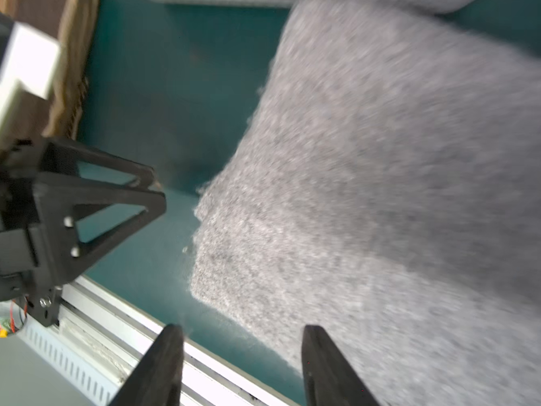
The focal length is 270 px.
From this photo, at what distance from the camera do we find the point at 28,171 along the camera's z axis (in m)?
0.138

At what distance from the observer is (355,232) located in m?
0.188

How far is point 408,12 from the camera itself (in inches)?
6.77

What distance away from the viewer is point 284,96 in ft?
0.621

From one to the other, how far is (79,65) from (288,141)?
28.4 cm

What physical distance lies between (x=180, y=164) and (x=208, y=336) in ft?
0.525

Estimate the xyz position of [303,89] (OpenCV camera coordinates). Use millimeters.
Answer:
(21, -72, 185)

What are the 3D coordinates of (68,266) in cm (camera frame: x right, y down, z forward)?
(-12.2, 3.5, 14.7)

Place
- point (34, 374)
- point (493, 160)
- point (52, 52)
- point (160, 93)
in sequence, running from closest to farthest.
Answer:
point (52, 52), point (493, 160), point (160, 93), point (34, 374)

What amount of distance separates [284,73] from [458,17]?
0.120 m

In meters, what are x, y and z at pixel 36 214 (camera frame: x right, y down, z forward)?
(-0.132, 0.006, 0.134)

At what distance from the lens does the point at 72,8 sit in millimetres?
263

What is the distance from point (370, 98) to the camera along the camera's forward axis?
177mm

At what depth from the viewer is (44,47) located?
11.8cm

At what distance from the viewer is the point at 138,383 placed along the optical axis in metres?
0.064

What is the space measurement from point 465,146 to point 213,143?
0.603 feet

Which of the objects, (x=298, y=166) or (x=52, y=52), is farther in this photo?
(x=298, y=166)

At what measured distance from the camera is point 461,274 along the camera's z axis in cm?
17.4

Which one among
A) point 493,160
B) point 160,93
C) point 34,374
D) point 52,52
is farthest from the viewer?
point 34,374

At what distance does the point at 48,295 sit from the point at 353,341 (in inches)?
14.62

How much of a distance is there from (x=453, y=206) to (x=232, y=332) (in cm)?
19.5

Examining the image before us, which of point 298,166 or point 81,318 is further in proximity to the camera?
point 81,318

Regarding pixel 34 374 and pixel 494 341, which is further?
pixel 34 374
